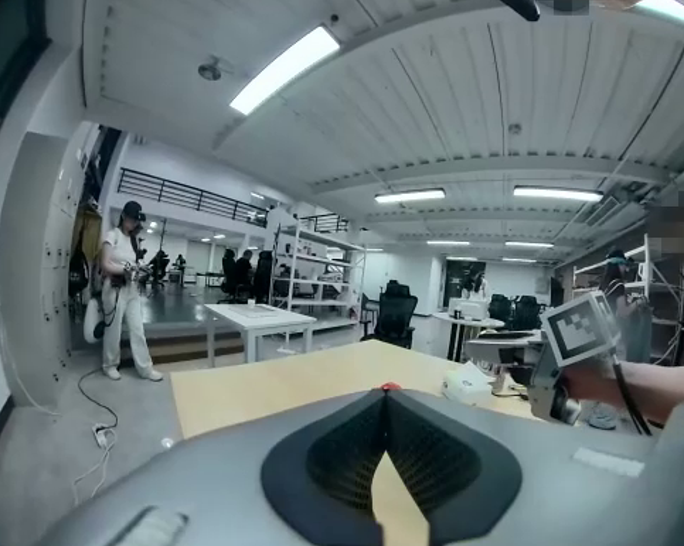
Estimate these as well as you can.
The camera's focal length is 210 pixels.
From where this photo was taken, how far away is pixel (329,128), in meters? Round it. 2.26 meters
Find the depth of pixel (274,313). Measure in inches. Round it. 65 inches
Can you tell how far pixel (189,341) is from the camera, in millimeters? 2301 millimeters
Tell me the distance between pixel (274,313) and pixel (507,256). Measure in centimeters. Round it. 494 centimeters
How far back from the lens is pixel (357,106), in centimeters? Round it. 186 centimeters
